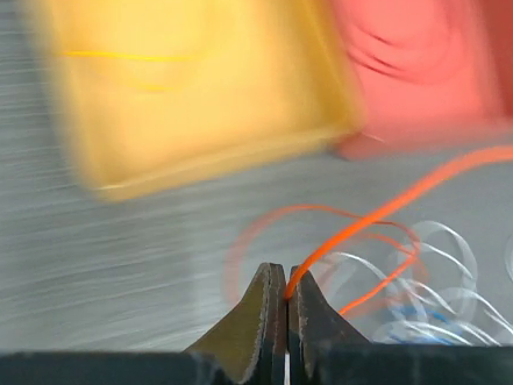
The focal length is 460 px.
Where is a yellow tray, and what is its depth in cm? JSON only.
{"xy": [192, 51], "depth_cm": 34.2}
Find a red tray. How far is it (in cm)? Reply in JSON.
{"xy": [446, 48], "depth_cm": 41.7}
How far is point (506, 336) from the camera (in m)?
0.40
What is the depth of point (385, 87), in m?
0.39
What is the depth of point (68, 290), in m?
0.30
